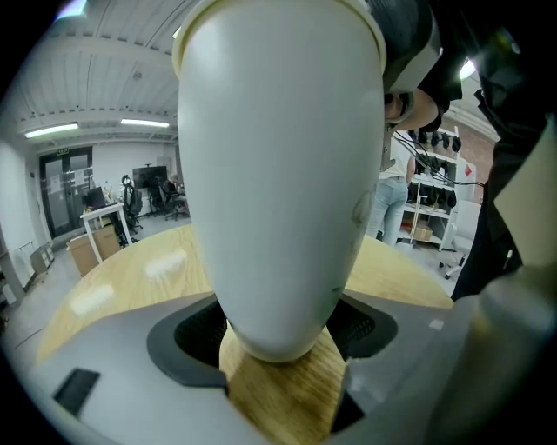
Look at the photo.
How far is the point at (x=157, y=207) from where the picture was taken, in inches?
146.4 in
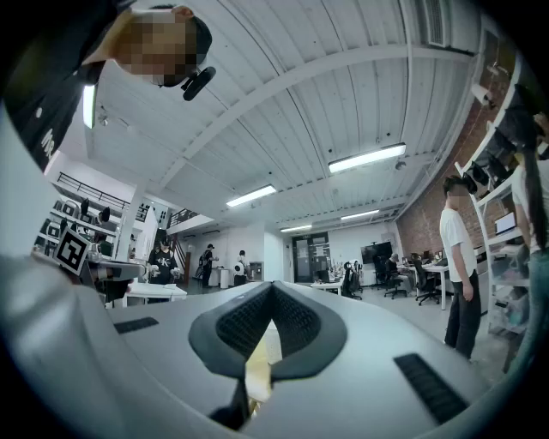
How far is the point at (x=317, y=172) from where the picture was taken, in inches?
101.0 in
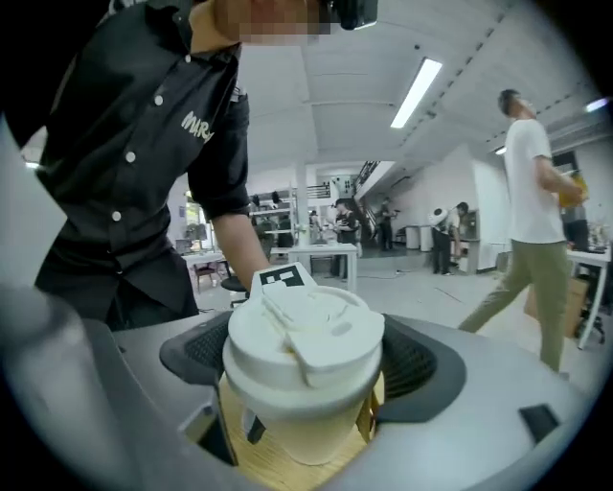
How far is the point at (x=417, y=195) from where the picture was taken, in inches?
151.9 in
